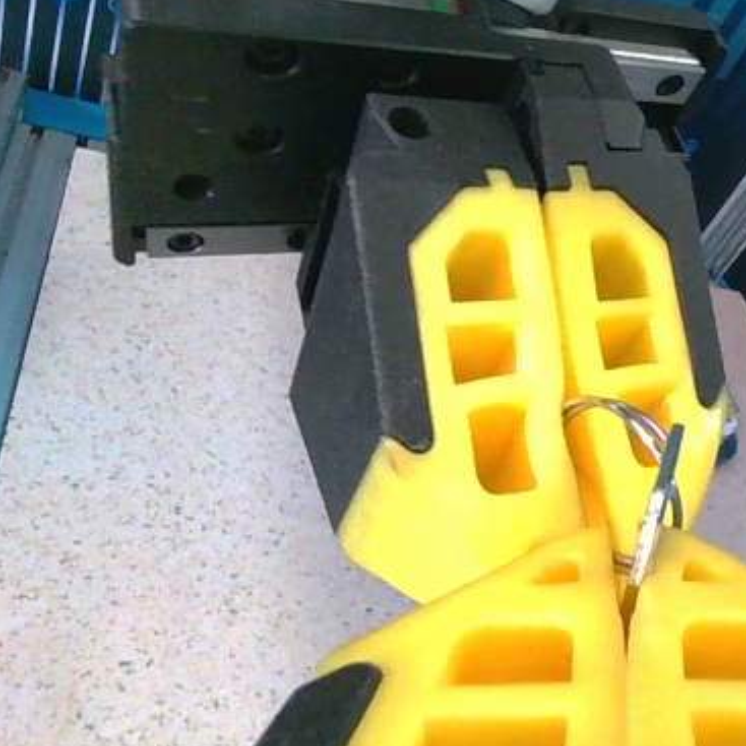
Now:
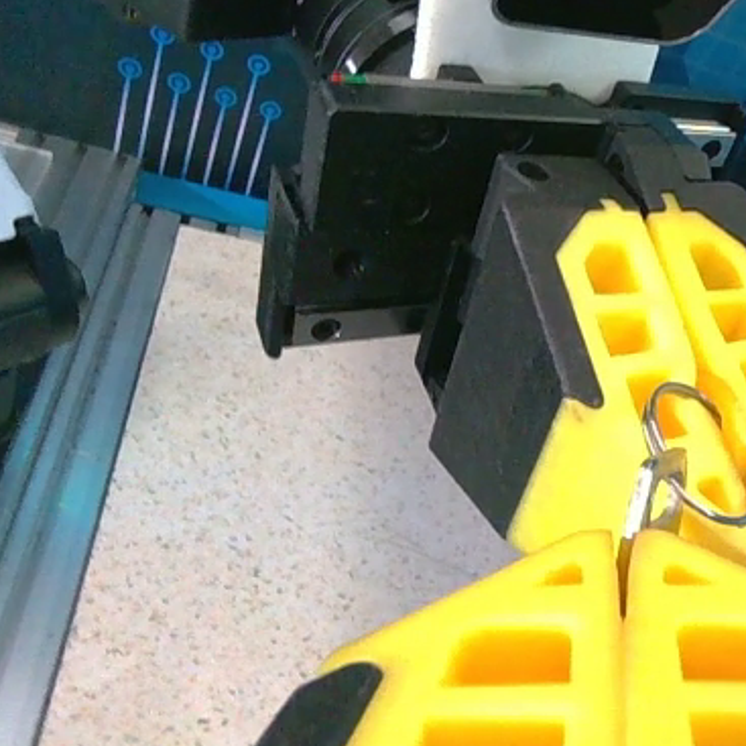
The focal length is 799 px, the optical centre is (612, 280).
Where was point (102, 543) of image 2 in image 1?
[2, 485]
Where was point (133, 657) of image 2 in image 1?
[42, 602]
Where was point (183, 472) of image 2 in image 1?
[92, 408]
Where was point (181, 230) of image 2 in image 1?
[78, 153]
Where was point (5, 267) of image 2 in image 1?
moved
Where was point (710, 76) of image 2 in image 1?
out of view
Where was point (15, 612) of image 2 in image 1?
out of view
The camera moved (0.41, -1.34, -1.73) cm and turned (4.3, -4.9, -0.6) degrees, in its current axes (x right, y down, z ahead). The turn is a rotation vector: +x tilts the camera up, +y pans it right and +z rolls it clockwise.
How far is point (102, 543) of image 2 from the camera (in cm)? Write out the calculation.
In image 1: (2, 485)
Lens distortion: too large to triangulate
Estimated depth ~ 44.6 cm
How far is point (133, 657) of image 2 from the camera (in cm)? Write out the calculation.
In image 1: (42, 602)
Lens distortion: too large to triangulate
Estimated depth ~ 41.1 cm
